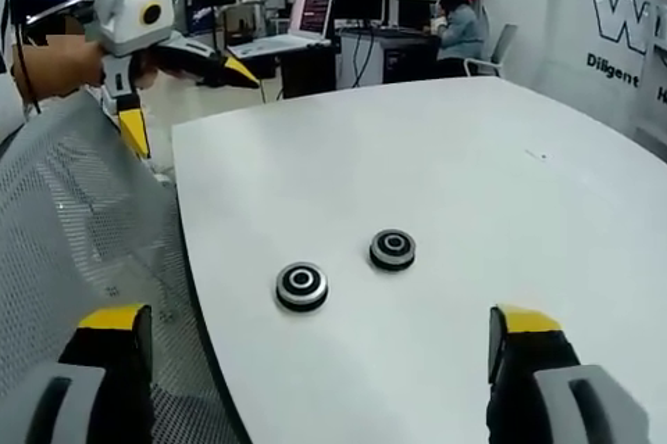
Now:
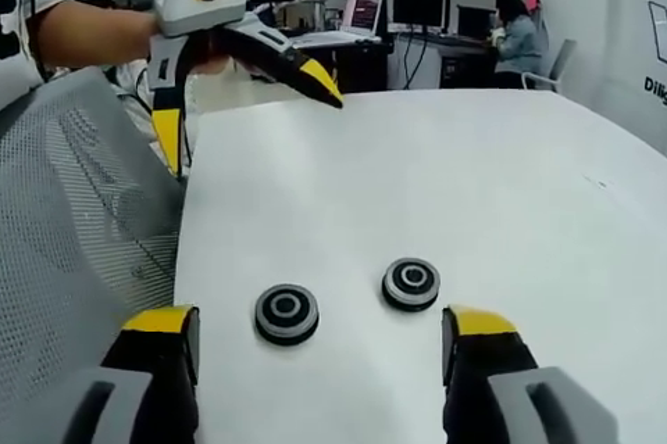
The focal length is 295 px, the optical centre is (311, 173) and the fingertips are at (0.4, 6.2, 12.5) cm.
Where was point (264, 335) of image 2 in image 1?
[286, 304]
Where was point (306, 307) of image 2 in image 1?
[317, 278]
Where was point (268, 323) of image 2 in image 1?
[289, 294]
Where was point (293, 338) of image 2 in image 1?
[310, 304]
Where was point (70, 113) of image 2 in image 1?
[66, 134]
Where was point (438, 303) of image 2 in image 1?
[418, 263]
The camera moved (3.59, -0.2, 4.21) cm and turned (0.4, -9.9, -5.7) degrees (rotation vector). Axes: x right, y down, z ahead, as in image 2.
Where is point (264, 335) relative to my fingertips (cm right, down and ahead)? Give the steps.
In image 1: (286, 304)
Lens distortion: large, but it mostly cancels out here
Corrected for the turn = (286, 304) rotated by (-0.4, 9.9, 5.7) degrees = (324, 305)
Parallax in x = 324 - 264 = 60 px
Pixels from centre = 324 - 311 = 13 px
Depth = (focal length * move right - pixels from centre * move ahead) / parallax = (295 * 3.59 - 13 * 4.21) / 60 = (1059.05 - 54.73) / 60 = 1004.32 / 60 = 16.7 cm
Right of the camera ≈ -3.0 cm
Down from the camera ≈ 10.3 cm
From the fingertips = (right, down, depth) - fingertips = (-3.0, 10.3, 16.7) - (0.4, 6.2, 12.5) = (-3.4, 4.1, 4.2) cm
Would the fingertips close on that exact spot? no
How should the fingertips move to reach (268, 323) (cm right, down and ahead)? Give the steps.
In image 1: (289, 294)
Lens distortion: large, but it mostly cancels out here
Corrected for the turn = (289, 294) rotated by (-0.4, 9.9, 5.7) degrees = (328, 296)
Parallax in x = 328 - 268 = 60 px
Pixels from centre = 328 - 311 = 17 px
Depth = (focal length * move right - pixels from centre * move ahead) / parallax = (295 * 3.59 - 17 * 4.21) / 60 = (1059.05 - 71.57) / 60 = 987.48 / 60 = 16.5 cm
Right of the camera ≈ -2.7 cm
Down from the camera ≈ 9.4 cm
From the fingertips = (right, down, depth) - fingertips = (-2.7, 9.4, 16.5) - (0.4, 6.2, 12.5) = (-3.1, 3.2, 4.0) cm
Would the fingertips close on that exact spot? no
